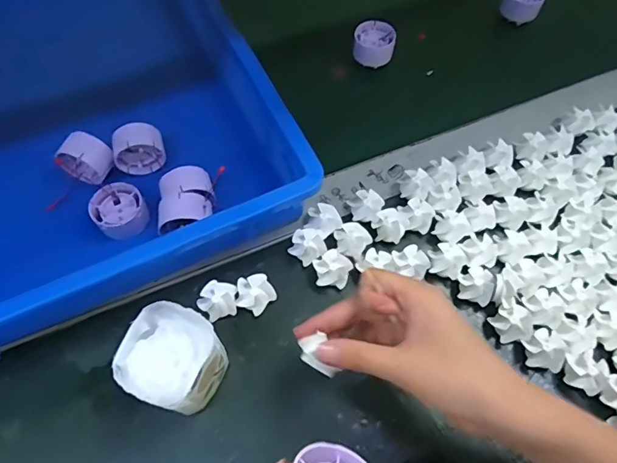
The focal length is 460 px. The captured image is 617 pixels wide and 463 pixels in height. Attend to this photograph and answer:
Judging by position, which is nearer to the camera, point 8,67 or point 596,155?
point 596,155

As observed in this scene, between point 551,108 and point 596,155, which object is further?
point 551,108

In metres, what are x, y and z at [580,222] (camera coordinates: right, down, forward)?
(0.251, -0.008, 0.425)

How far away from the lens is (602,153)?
466 mm

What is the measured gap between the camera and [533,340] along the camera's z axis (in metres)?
0.376

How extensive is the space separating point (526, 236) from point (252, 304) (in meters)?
0.254

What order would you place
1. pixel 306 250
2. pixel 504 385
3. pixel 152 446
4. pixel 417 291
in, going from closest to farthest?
pixel 504 385
pixel 417 291
pixel 152 446
pixel 306 250

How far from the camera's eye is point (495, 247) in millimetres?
414

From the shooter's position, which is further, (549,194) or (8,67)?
(8,67)

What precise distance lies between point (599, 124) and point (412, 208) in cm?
23.1

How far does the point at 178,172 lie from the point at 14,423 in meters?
0.238

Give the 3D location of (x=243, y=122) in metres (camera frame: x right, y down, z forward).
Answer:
(-0.067, -0.112, 0.471)

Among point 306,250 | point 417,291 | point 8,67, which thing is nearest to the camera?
point 417,291

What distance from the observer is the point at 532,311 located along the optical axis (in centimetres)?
39.3

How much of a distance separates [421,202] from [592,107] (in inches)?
9.31

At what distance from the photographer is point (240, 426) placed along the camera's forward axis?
36.4 cm

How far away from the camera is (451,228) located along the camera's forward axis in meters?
0.420

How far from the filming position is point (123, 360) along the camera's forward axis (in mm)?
326

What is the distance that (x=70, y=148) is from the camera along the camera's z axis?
42.7cm

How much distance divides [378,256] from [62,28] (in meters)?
0.592

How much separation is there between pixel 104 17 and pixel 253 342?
1.869 feet

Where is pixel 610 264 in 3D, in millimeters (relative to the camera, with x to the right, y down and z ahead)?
(268, 29, 408)

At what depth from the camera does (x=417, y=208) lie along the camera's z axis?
0.432m
